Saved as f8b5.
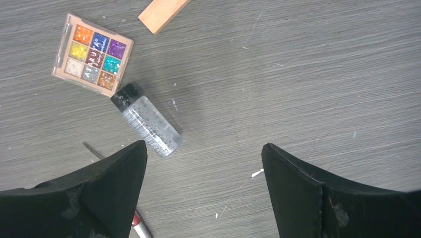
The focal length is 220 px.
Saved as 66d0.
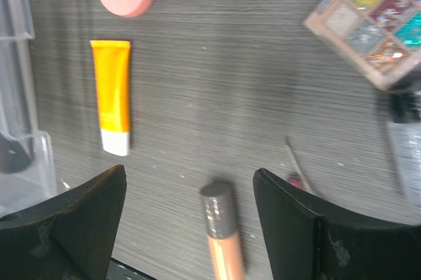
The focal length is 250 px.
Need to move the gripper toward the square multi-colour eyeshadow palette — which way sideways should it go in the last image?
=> right
